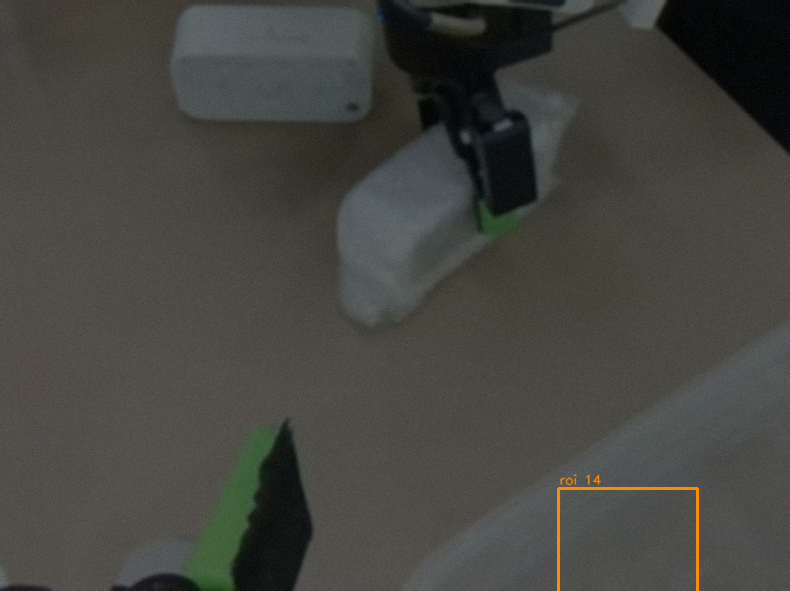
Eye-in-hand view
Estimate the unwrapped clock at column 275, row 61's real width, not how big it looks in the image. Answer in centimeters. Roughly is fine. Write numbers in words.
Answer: Eight centimetres.
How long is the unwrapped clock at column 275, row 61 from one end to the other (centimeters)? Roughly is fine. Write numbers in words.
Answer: Fourteen centimetres.
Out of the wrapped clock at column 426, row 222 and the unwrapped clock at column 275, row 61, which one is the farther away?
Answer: The unwrapped clock.
